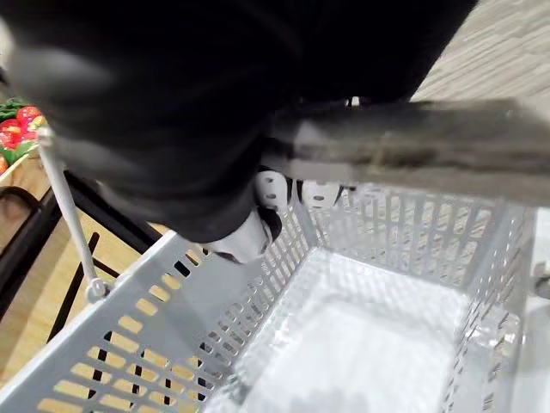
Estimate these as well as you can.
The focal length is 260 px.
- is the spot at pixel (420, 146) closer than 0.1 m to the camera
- yes
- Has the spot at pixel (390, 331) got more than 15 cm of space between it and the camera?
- yes
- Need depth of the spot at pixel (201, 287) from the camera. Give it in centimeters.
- 24.7 cm
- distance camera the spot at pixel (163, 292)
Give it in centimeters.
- 21.9 cm
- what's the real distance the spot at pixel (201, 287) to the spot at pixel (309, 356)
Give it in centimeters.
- 16.3 cm
